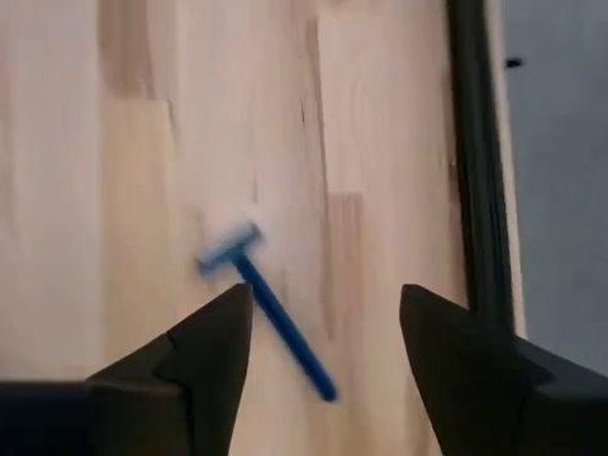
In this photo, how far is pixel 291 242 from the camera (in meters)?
0.253

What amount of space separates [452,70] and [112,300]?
0.268 meters

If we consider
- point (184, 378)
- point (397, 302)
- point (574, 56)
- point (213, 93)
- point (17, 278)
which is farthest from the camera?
point (574, 56)

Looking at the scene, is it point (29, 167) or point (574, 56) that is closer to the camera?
point (29, 167)

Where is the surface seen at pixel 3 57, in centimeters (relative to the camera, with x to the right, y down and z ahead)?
(-16.2, -9.2, 21.4)

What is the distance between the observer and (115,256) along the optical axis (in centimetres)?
22.3

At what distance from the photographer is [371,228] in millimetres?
268

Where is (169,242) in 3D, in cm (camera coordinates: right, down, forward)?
(-7.7, 0.8, 23.2)

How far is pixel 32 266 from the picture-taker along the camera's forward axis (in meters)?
0.211

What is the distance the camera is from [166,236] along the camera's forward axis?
0.232 meters

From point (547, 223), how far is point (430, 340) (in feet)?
4.928

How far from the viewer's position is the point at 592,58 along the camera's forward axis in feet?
4.873

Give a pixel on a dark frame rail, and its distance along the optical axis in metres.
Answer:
(478, 165), 0.280 metres

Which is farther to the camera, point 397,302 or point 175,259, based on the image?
point 397,302

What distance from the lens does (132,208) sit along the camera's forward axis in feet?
0.746

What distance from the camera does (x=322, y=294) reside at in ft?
0.839

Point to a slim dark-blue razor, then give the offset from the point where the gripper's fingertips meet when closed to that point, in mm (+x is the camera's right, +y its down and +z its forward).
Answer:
(267,310), offset (-28, 30, 135)

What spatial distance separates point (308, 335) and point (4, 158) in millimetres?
195

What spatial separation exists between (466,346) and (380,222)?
199mm
